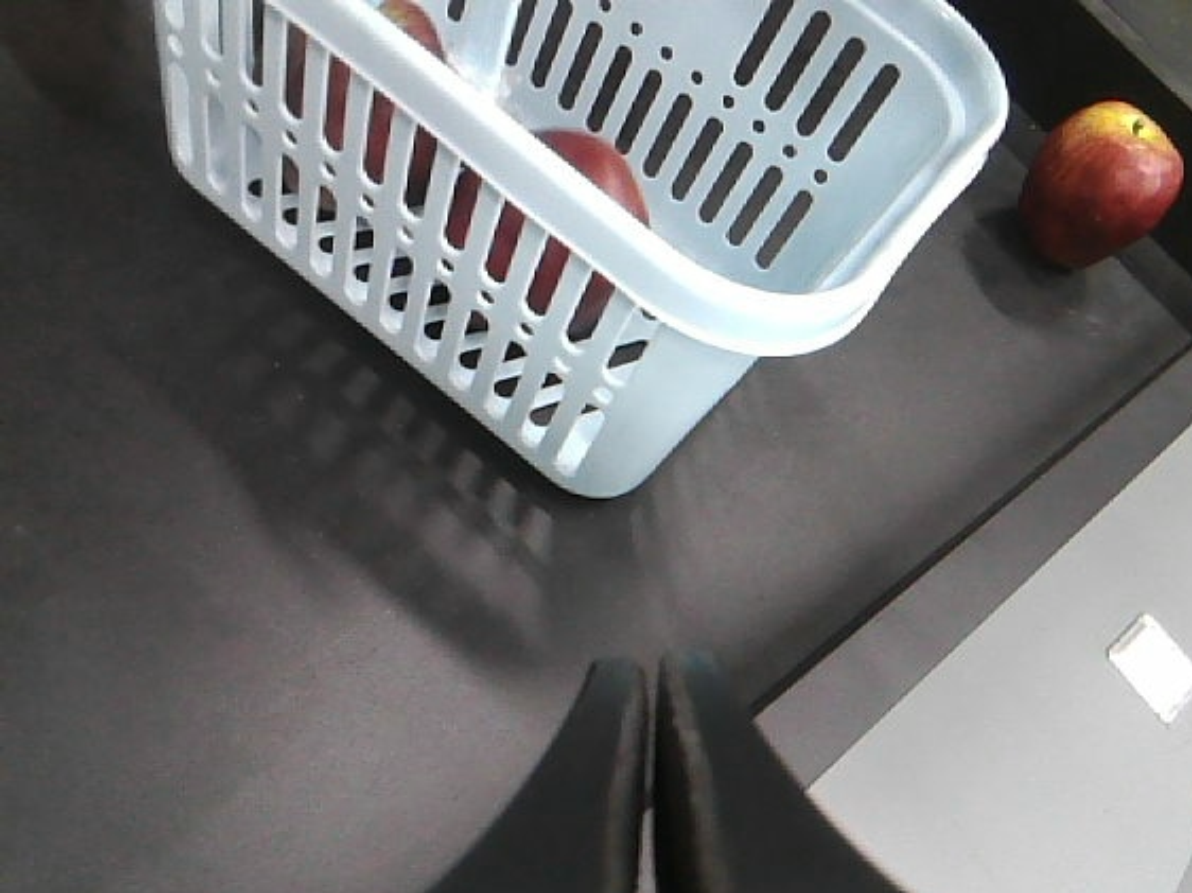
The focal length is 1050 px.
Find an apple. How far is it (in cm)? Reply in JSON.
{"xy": [1106, 174], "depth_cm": 52.7}
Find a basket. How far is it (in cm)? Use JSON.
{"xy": [798, 136], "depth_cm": 41.9}
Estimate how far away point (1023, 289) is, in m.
0.562
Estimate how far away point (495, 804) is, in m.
0.325
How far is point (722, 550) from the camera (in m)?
0.406
